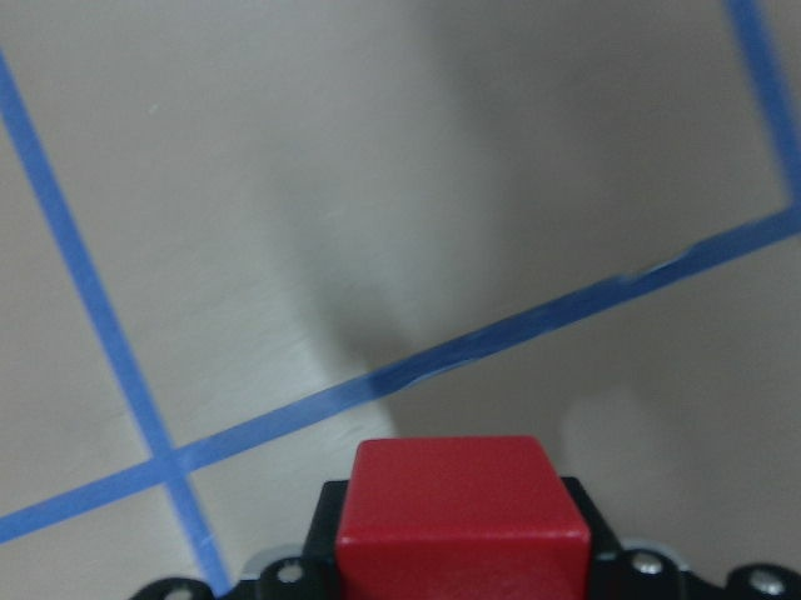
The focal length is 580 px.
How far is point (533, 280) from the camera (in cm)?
19.8
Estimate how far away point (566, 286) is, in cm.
19.7
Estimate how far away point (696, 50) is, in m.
0.186
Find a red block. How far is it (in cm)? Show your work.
Location: (452, 518)
Endpoints: (342, 518), (581, 518)
Apparent span = 581 - 342 = 239 px
Real span ≈ 4.6 cm
Distance from the camera = focal length * real span / apparent span = 580 * 4.6 / 239 = 11.2 cm
